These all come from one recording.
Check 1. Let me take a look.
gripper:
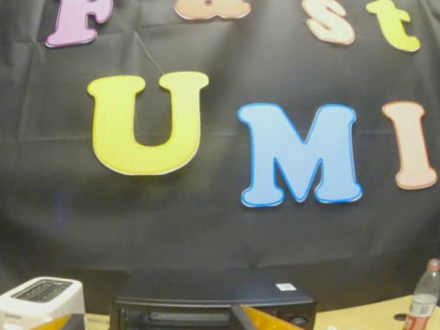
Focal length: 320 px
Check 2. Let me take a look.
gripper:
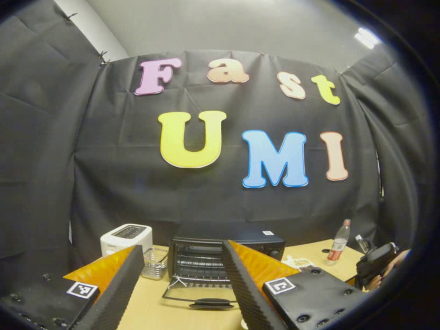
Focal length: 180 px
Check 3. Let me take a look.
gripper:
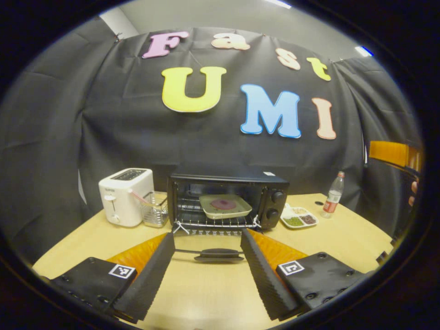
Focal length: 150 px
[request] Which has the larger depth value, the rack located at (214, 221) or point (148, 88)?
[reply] Farther: point (148, 88)
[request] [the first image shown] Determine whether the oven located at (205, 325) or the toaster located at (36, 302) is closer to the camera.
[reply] the toaster
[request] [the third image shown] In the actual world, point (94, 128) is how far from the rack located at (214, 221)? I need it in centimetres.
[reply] Around 83.9 centimetres, point to point.
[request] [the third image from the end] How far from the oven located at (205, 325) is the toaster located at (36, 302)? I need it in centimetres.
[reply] They're about 37.7 centimetres apart.
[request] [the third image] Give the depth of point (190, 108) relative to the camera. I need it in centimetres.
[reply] The depth is 66.0 centimetres.
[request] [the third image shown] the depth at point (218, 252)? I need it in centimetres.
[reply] Around 29.2 centimetres.
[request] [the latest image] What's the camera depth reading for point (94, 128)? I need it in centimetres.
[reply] The camera is 58.5 centimetres from point (94, 128).
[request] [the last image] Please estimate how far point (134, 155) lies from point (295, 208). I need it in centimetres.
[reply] About 83.9 centimetres.
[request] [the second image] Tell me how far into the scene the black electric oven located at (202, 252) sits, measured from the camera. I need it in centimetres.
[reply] The black electric oven located at (202, 252) sits about 61.3 centimetres away.
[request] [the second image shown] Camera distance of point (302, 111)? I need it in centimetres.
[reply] That's 95.4 centimetres.
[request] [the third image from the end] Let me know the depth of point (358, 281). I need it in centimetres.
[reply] The camera is 82.5 centimetres from point (358, 281).
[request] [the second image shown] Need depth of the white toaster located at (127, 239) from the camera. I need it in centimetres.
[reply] Roughly 44.4 centimetres.
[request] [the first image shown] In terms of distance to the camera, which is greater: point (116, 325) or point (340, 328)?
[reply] Point (340, 328) is deeper.
